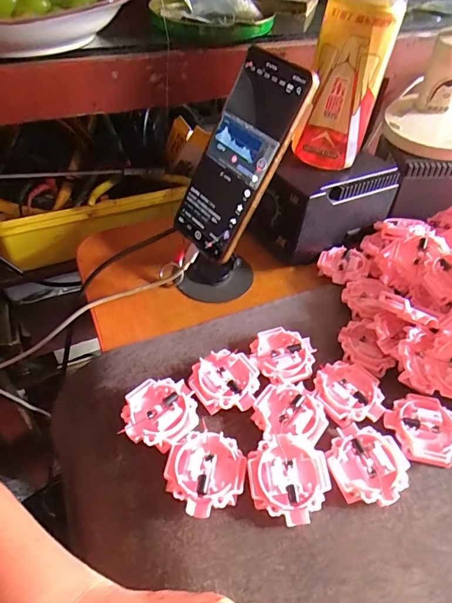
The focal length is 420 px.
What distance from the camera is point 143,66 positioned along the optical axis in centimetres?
40.5

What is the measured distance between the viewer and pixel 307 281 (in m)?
0.445

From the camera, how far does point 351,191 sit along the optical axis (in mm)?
429

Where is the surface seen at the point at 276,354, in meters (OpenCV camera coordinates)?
(0.043, 0.045, 0.354)

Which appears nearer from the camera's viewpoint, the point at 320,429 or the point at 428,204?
the point at 320,429

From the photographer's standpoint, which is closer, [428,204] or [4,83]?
[4,83]

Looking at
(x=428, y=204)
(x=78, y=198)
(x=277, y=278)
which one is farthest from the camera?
(x=78, y=198)

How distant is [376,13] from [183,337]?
31.5cm

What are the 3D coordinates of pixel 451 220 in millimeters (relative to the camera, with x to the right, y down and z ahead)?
(248, -89, 466)

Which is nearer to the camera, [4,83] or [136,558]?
[136,558]

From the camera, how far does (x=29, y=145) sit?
549 millimetres

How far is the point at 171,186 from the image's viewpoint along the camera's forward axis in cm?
53.6

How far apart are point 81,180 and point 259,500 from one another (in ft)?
1.469

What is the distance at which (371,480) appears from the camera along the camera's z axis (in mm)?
288

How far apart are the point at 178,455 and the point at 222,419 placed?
1.88 inches

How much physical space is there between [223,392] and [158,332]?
0.313 feet

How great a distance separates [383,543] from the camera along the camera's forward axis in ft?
0.889

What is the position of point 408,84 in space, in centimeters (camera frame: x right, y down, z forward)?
(24.0, -28.5, 55.6)

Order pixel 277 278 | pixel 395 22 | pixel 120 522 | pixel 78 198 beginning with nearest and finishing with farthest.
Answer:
1. pixel 120 522
2. pixel 395 22
3. pixel 277 278
4. pixel 78 198

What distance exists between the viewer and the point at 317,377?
34.1 cm

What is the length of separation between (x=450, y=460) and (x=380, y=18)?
35.2cm

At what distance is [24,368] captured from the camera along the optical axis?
2.202 ft

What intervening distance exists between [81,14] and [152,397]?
29.4 centimetres
